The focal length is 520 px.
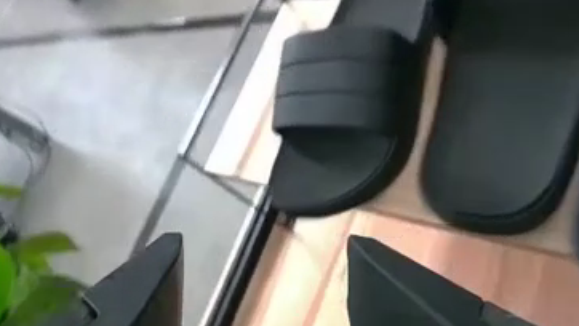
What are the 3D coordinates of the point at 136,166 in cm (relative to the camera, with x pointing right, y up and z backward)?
(-70.4, -1.8, -231.8)

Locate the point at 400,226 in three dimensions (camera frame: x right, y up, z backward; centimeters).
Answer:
(10.8, -6.3, -52.7)

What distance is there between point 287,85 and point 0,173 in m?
3.024

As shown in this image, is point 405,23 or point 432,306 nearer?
point 432,306

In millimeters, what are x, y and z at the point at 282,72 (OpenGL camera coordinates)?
(-7, 70, -406)

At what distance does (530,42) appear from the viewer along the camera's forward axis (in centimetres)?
33.6

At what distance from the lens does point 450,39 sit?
1.213ft

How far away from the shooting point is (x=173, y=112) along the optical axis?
2348 mm

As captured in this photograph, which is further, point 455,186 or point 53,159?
point 53,159

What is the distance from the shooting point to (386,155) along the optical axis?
1.173ft

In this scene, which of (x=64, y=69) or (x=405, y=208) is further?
(x=64, y=69)

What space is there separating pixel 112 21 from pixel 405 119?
123.02 inches

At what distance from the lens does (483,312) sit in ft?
0.246

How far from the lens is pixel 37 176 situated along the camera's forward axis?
2.799 meters

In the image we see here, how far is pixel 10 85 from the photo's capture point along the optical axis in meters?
3.616

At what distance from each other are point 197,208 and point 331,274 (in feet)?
4.858

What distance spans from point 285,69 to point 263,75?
0.360 ft

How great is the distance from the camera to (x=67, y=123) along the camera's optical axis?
2.869 m

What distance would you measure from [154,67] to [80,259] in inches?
40.82

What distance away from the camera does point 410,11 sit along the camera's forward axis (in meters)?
0.374

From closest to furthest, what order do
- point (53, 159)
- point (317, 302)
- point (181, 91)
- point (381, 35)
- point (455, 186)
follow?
1. point (455, 186)
2. point (381, 35)
3. point (317, 302)
4. point (181, 91)
5. point (53, 159)

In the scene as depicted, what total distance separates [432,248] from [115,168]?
7.002ft

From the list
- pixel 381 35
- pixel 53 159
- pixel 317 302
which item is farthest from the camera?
pixel 53 159
